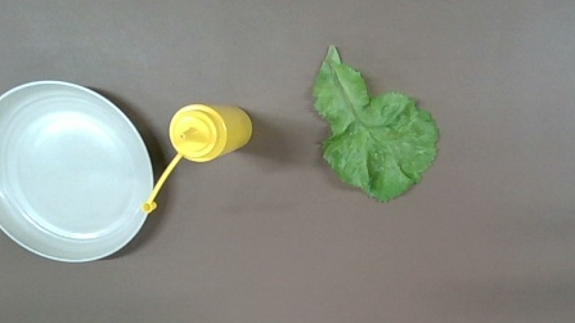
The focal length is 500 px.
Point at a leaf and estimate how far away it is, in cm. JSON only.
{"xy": [382, 143], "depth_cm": 54.2}
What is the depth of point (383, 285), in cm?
59.2
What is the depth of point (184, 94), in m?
0.543
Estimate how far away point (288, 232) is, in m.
0.579
